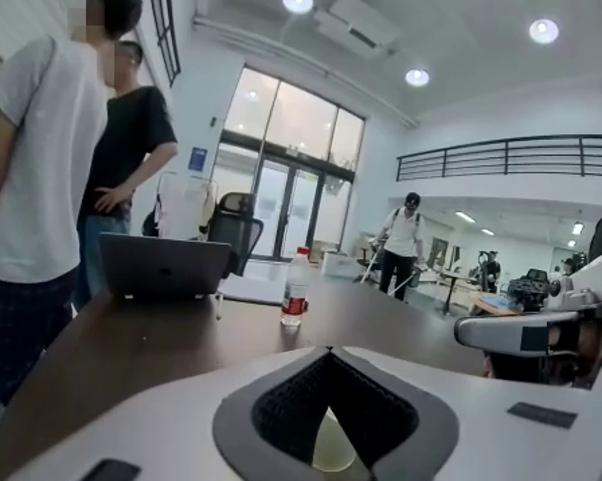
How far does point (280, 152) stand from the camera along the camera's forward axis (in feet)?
14.300

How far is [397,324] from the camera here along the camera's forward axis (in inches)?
25.42

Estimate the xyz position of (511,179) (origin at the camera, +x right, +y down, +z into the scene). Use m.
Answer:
(3.931, -1.235, 2.608)

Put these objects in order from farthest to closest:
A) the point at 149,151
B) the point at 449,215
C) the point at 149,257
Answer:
1. the point at 449,215
2. the point at 149,151
3. the point at 149,257

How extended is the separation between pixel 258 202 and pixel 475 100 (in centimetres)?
558.7

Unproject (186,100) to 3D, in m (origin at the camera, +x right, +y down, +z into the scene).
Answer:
(-2.216, -2.630, 3.230)

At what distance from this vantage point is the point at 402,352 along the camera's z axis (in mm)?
462

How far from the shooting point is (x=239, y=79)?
3.746 metres

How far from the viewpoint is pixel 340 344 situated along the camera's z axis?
0.485m

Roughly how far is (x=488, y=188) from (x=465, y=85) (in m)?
2.517

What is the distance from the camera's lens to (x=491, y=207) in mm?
3259

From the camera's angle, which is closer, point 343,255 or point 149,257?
point 149,257

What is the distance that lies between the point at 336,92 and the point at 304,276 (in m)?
5.403

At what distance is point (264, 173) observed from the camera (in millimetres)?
4354

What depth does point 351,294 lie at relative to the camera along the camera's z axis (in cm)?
92.3

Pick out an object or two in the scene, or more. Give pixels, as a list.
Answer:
- cup (333, 441)

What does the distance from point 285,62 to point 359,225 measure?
14.043 ft
